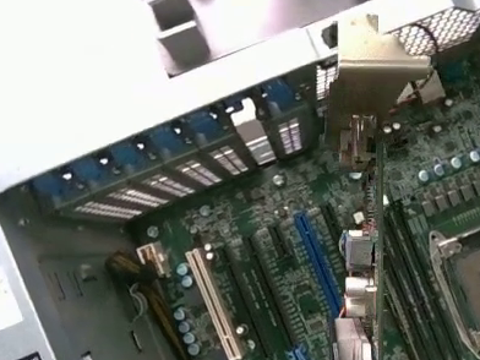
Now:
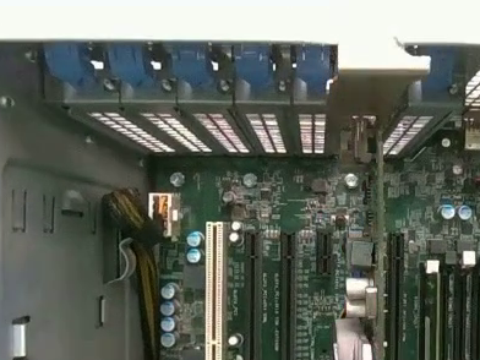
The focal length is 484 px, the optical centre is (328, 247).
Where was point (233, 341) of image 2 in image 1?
[240, 330]
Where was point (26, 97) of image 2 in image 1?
[33, 215]
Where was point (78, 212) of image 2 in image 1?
[93, 277]
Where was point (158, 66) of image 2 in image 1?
[105, 161]
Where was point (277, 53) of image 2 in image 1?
[177, 121]
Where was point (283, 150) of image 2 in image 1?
[218, 179]
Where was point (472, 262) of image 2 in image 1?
[387, 202]
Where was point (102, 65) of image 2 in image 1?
[70, 175]
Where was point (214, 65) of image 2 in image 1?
[140, 146]
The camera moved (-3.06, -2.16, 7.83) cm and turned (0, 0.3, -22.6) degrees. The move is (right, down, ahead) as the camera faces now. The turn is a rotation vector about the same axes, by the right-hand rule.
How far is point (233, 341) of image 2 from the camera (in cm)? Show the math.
Match in image 1: (240, 330)
Lens distortion: small
With the camera's turn undone = (240, 330) rotated by (0, -0.3, 22.6) degrees = (212, 289)
Shift in y = 289 - 341 = -52 px
Pixels from centre = 289 - 247 = 42 px
Depth = (focal length × move down - pixels from centre × move ahead) / shift = (484 × (-2.16) - 42 × 7.83) / (-52) = (-1045.44 - 328.86) / (-52) = -1374.3 / (-52) = 26.4 cm
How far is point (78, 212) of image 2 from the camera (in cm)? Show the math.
Match in image 1: (93, 277)
Lens distortion: small
With the camera's turn undone = (93, 277) rotated by (0, -0.3, 22.6) degrees = (96, 184)
Shift in y = 184 - 212 = -28 px
Pixels from centre = 184 - 247 = -63 px
Depth = (focal length × move down - pixels from centre × move ahead) / shift = (484 × (-2.16) - (-63) × 7.83) / (-28) = (-1045.44 - (-493.29)) / (-28) = -552.15 / (-28) = 19.7 cm
